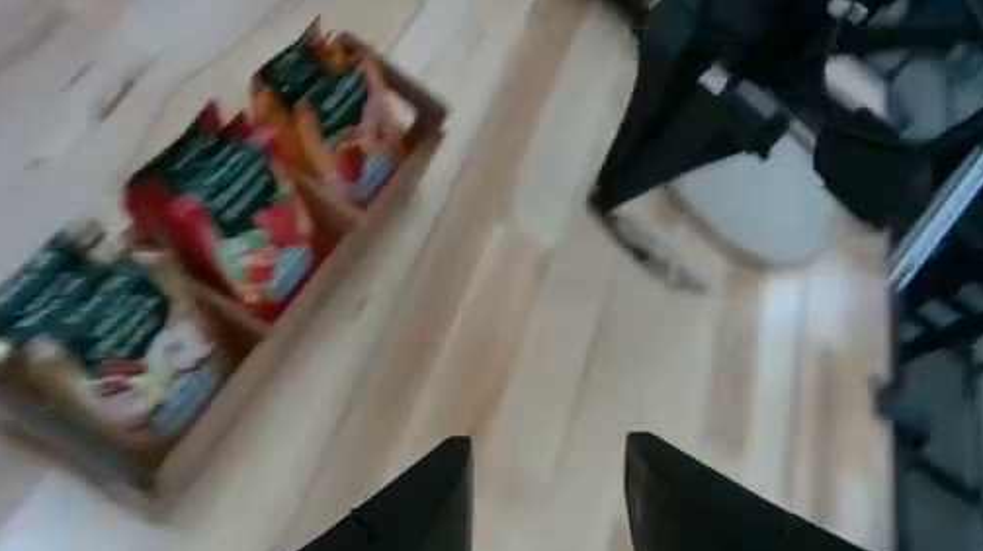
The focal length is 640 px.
Q1. Please estimate how far the wooden tray at column 8, row 405 lies ahead of the gripper tips along its pointing axis.
A1. I'd say 9.1 cm.

Q2. right of the claw: the wooden tray at column 8, row 405? Yes or no?
A2. no

